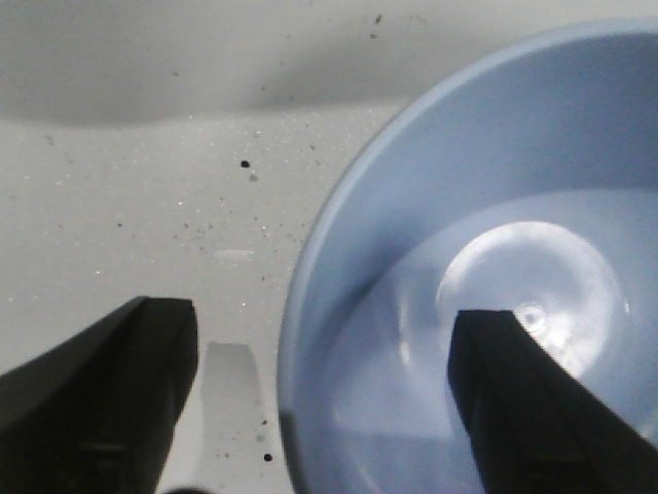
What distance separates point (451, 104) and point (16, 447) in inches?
3.57

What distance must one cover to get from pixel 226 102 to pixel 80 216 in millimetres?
56

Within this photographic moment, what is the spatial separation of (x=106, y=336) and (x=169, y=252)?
0.06 metres

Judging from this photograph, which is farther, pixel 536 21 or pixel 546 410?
pixel 536 21

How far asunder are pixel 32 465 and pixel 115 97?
0.11m

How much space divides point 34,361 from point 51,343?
8.1 centimetres

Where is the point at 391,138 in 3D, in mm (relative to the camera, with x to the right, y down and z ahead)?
(12, -16, 96)

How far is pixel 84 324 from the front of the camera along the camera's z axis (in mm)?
154

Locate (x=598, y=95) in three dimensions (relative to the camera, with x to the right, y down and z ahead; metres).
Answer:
(0.061, -0.029, 0.114)

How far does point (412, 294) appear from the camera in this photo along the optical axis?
145 mm

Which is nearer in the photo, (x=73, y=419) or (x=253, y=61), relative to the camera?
(x=73, y=419)

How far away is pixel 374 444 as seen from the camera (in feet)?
0.41

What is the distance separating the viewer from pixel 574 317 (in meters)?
0.15

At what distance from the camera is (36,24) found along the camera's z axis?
6.00 inches

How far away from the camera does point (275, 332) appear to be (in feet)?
0.50

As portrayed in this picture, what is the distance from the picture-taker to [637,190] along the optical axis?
0.14 meters

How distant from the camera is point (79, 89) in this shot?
153 millimetres

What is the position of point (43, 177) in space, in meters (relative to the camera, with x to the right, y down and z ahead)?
(-0.086, -0.014, 0.153)

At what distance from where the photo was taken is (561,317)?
0.491 feet

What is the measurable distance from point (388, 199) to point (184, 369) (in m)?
0.06

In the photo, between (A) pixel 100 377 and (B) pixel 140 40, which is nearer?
(A) pixel 100 377
